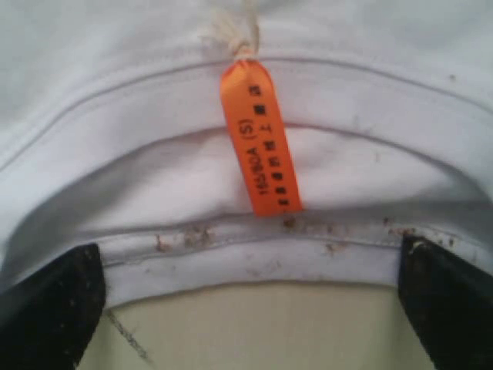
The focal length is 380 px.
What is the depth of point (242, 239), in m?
0.123
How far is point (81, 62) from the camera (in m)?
0.108
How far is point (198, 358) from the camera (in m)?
0.140
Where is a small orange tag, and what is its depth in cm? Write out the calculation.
Location: (256, 126)
Edge pixels: (234, 144), (284, 131)
Span in pixels = √((284 − 234)² + (144 − 131)²) = 52 px
Physical span ≈ 1.4 cm
Depth = focal length × physical span / span in pixels = 380 × 1.4 / 52 = 10.2 cm
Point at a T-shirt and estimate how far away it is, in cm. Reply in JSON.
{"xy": [119, 161], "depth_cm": 11.5}
